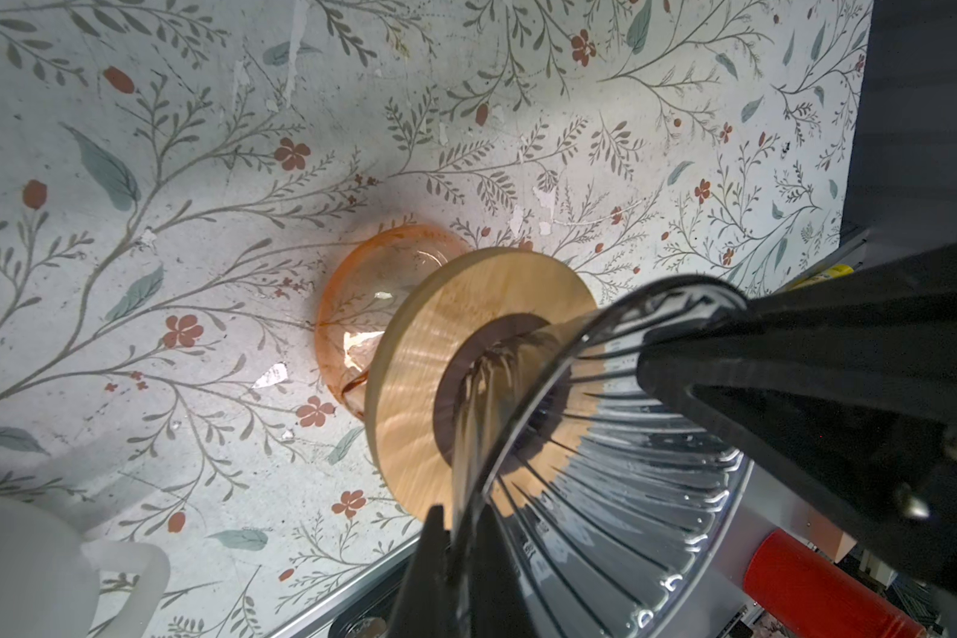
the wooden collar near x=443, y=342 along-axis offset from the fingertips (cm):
4.9
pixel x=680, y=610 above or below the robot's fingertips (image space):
below
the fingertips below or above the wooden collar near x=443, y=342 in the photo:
below
